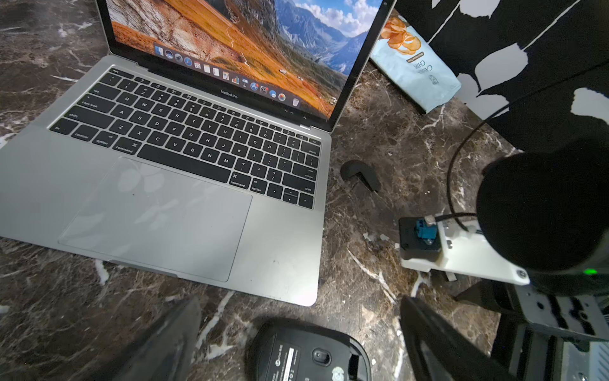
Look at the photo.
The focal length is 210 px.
[request] How far does the camera sit from point (479, 196)? Report lengths in centimetres. Round it.
[reply] Looks like 11 cm.
[request] For the log: distance between point (389, 326) and the rounded black plastic mouse near (306, 356)? Report lengths in centimetres. Round it.
[reply] Approximately 10 cm.
[request] Verify: point (160, 171) has smaller depth from the camera than point (60, 32).
[reply] Yes.
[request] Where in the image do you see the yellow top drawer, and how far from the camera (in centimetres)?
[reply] This photo doesn't show any yellow top drawer.
[request] Point to the curved black plastic cover, then give the depth in centimetres.
[reply] (357, 170), 30 cm
